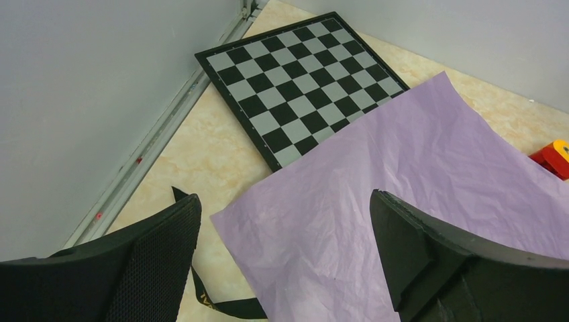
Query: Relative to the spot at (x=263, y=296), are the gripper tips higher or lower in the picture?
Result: higher
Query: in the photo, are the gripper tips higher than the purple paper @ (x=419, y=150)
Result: no
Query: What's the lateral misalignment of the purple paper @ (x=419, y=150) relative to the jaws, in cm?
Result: right: 21.5 cm
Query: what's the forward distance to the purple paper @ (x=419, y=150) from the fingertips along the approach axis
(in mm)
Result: 241 mm
